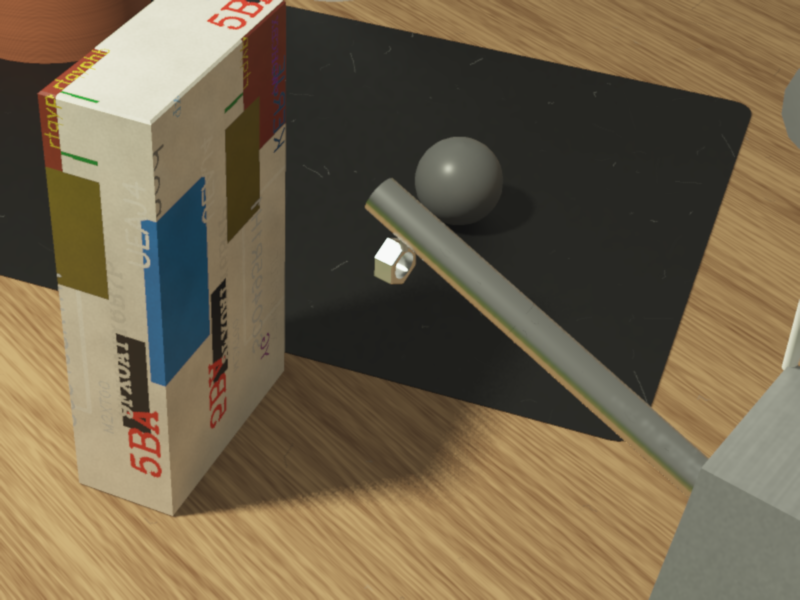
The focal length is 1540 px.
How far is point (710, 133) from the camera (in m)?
0.78
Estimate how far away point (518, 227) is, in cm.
70.5
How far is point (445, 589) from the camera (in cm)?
53.0
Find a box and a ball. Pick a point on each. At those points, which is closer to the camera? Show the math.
Box: pixel (169, 238), depth ≈ 48.4 cm
Ball: pixel (459, 180), depth ≈ 67.7 cm
Depths: 48.4 < 67.7
Answer: box
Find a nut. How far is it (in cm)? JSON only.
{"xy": [394, 262], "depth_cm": 36.0}
